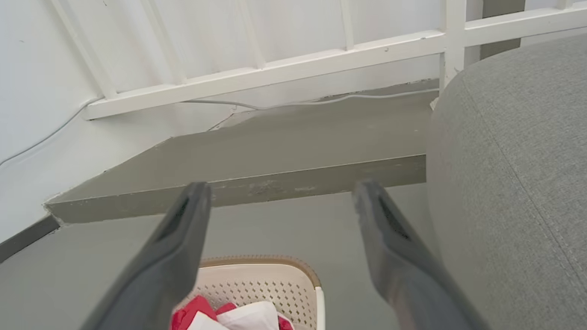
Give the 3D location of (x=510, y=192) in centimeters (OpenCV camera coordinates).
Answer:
(18.2, 2.3, 31.4)

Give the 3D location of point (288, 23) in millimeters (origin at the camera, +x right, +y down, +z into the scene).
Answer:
(-10, -388, 999)

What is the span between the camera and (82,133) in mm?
918

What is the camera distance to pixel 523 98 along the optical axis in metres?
0.371

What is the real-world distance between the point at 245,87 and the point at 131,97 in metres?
0.288

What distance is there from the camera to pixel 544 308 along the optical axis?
0.246 m

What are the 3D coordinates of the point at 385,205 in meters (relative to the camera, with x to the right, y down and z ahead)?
(0.025, 0.011, 0.099)

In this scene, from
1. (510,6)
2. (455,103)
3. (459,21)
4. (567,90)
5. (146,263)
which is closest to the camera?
(146,263)

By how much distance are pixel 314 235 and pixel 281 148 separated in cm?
24.2

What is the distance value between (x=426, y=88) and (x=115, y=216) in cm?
86.8

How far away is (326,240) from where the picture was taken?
718mm

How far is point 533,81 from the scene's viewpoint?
0.382 metres

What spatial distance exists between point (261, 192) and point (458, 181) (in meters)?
0.506

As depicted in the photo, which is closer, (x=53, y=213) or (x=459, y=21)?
(x=459, y=21)

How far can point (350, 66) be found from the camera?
79.4 centimetres

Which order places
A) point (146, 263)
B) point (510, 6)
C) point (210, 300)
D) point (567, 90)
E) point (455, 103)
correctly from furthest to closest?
point (510, 6), point (210, 300), point (455, 103), point (567, 90), point (146, 263)

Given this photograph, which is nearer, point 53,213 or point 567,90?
point 567,90

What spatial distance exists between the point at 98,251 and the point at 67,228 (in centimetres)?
18.1

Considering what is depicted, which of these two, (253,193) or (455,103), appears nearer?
(455,103)

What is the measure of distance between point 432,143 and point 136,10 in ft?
2.602

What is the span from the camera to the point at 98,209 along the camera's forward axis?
915 millimetres

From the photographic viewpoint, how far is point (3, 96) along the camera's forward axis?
2.554ft

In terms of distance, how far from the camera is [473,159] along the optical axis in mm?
379
